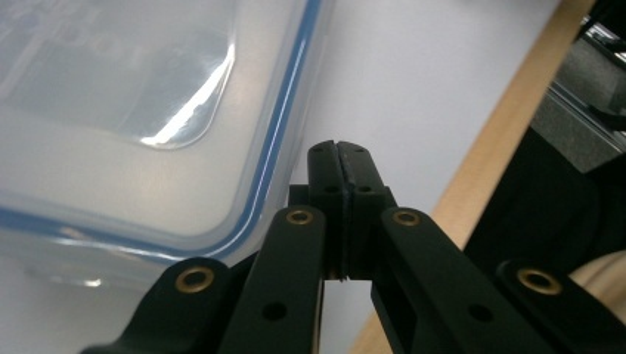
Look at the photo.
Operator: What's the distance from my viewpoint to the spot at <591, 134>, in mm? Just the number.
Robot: 1092
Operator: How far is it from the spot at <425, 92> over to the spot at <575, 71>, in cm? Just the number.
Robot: 136.1
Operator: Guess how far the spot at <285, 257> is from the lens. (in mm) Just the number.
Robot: 65
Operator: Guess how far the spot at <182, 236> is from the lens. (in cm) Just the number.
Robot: 12.6
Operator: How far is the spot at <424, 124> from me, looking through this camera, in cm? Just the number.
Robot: 18.6
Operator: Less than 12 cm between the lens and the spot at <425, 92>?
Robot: No
